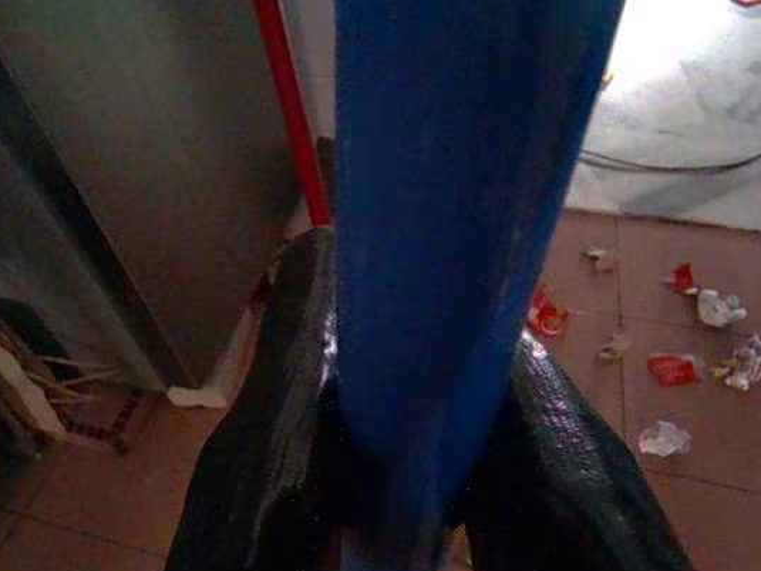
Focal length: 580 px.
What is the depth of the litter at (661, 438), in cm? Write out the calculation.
True size ≈ 7.2 cm
Edges: (639, 438), (690, 438)
Apparent size = 690 - 639 = 51 px
Distance = focal length · true size / apparent size = 580 · 7.2 / 51 = 81.9 cm
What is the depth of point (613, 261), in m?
1.114
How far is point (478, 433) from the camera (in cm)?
6.4
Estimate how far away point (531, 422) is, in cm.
6.3
